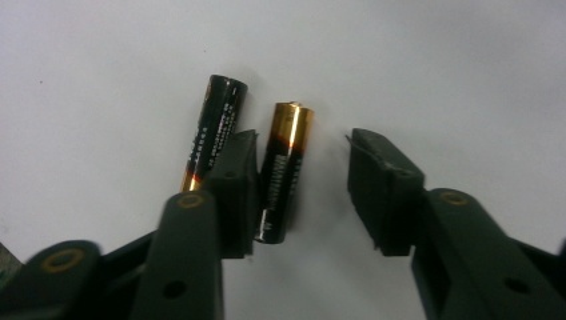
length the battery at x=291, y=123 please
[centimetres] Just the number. 5.0
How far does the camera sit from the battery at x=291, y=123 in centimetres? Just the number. 10.1
